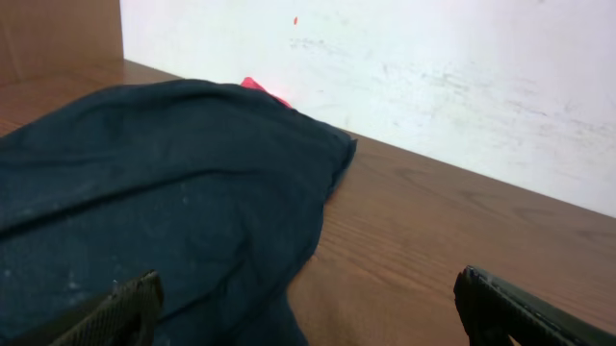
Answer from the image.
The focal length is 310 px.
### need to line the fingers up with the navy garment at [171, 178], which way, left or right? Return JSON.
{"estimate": "left"}

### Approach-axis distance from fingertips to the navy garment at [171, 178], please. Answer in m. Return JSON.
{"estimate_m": 0.158}

